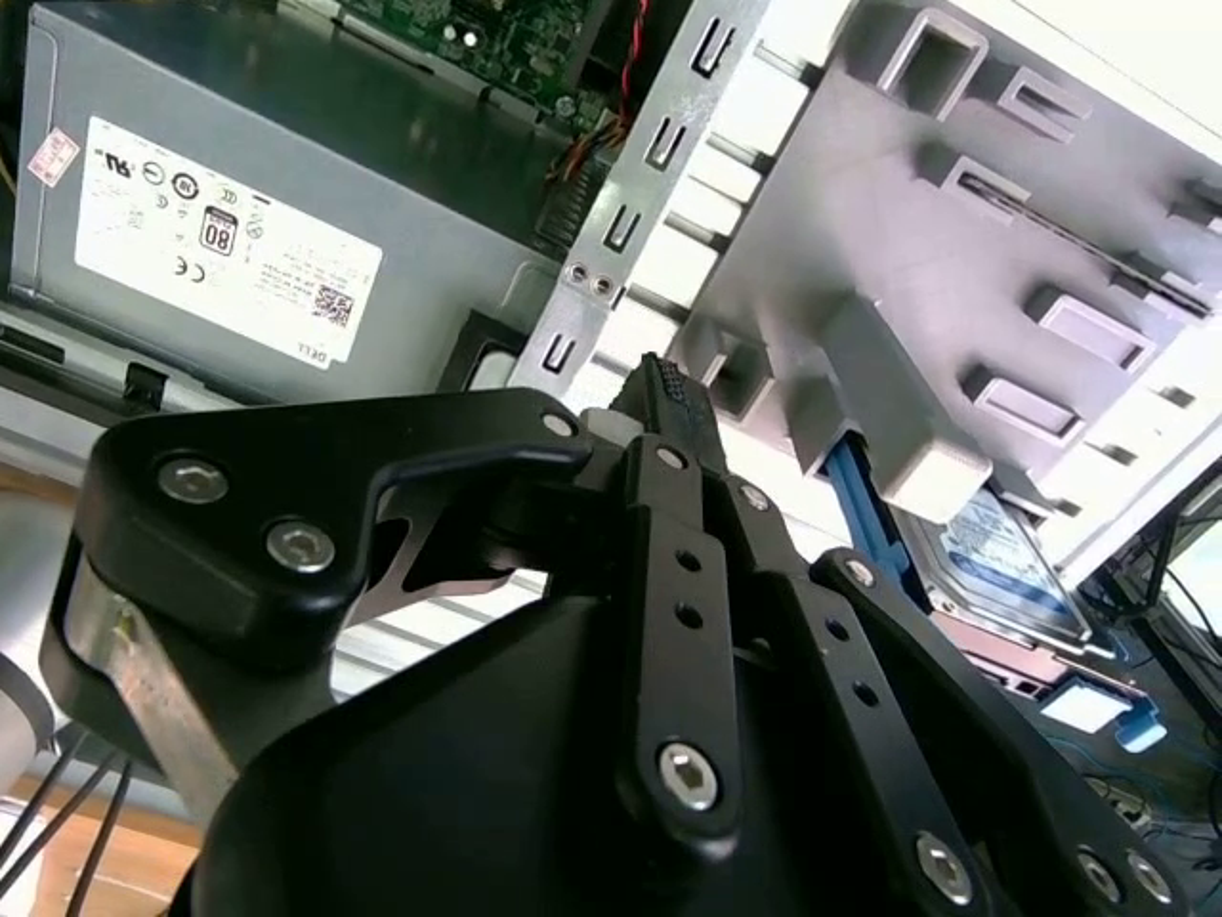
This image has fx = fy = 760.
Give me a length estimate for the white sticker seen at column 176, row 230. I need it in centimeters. I'd put the white sticker seen at column 176, row 230 at 7.7 cm.
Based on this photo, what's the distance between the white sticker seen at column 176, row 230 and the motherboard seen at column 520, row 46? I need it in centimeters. 16.3 cm
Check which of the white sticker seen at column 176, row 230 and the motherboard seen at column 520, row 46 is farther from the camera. The motherboard is more distant.
